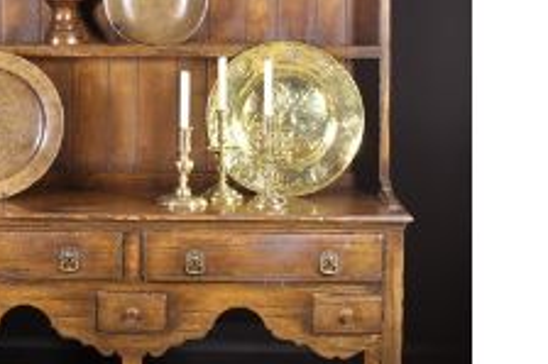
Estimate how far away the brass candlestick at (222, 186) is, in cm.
460.9
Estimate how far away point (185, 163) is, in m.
4.645
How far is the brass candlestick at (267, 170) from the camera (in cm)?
462.5
